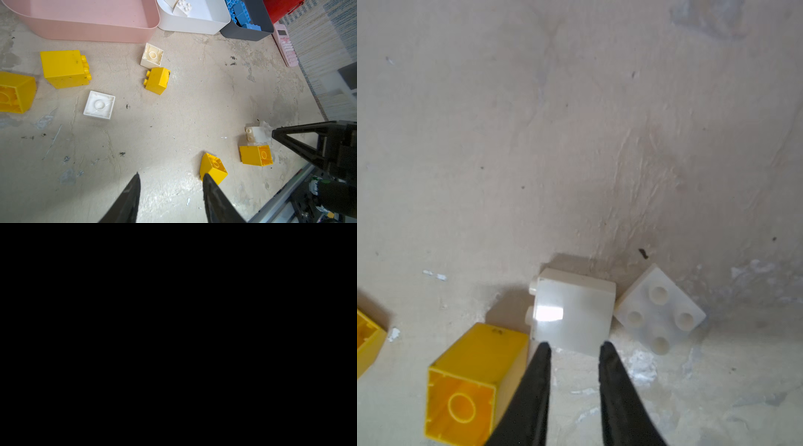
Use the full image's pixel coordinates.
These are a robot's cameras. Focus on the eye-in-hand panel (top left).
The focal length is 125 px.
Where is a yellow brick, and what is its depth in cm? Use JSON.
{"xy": [213, 168], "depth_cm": 19.1}
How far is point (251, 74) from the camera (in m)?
0.342
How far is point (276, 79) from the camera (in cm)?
38.9
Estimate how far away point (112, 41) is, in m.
0.207
